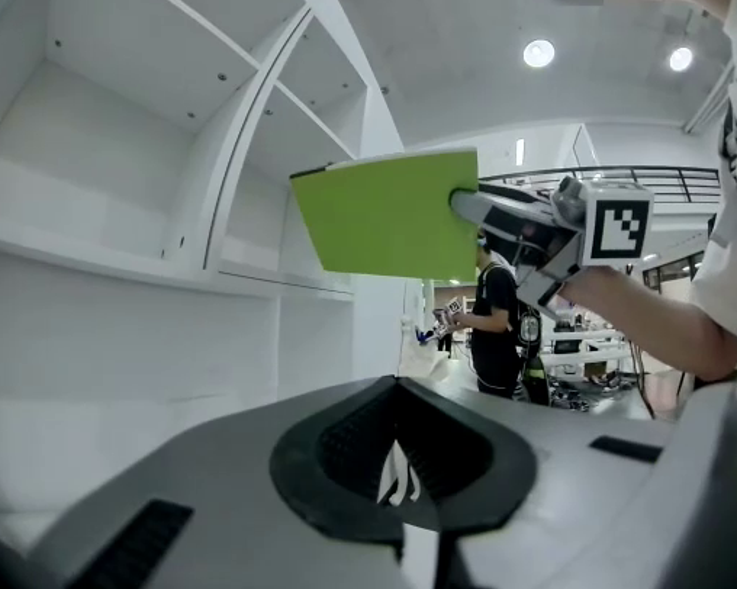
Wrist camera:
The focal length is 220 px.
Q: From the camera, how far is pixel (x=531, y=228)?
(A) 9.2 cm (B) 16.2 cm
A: (B) 16.2 cm
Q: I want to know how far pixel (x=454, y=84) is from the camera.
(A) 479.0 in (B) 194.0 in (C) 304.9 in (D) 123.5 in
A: (D) 123.5 in
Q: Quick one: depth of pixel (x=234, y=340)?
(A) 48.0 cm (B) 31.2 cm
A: (A) 48.0 cm
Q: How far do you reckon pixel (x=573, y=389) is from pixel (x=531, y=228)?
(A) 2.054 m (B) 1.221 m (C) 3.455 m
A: (C) 3.455 m
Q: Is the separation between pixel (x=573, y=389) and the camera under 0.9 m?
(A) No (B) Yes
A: (A) No
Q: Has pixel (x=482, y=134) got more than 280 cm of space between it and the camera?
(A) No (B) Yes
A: (B) Yes
